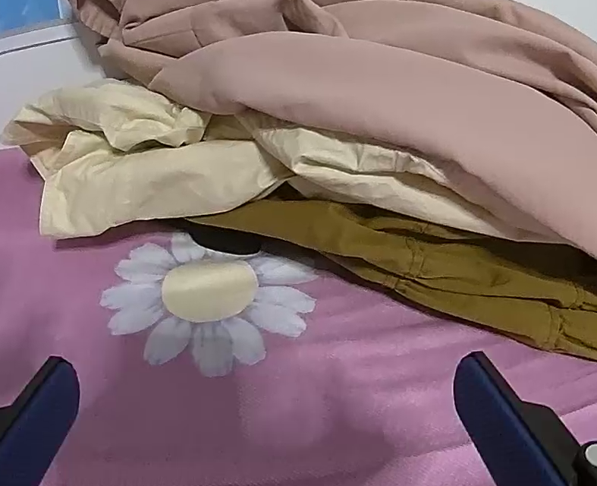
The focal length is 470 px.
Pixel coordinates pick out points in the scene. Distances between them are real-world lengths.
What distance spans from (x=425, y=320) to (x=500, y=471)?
0.570 ft

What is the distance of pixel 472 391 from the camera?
107 millimetres

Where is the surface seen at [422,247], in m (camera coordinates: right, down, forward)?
(0.070, 0.003, 0.261)

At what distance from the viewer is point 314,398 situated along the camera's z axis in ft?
0.750

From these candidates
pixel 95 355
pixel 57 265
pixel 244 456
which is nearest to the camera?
pixel 244 456

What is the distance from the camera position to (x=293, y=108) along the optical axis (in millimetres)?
231

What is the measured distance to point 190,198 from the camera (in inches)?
10.39

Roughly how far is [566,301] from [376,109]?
0.156 meters

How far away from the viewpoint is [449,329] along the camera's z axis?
0.255 metres

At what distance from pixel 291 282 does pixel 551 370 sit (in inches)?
6.59

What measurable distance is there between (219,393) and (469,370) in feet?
0.506

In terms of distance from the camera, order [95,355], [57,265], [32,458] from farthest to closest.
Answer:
[57,265] → [95,355] → [32,458]

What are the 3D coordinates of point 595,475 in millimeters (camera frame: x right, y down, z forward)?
(54, 42, 64)

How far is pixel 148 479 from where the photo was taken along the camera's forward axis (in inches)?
7.35

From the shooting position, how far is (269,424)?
0.708 ft

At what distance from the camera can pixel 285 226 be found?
270mm

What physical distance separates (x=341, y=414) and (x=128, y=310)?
14.6 centimetres

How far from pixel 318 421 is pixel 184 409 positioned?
0.067 meters

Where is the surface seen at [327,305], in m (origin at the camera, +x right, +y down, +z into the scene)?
(0.017, 0.037, 0.278)

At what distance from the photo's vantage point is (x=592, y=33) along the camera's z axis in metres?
0.371

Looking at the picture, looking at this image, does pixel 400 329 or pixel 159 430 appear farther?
pixel 400 329

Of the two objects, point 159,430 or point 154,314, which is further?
point 154,314
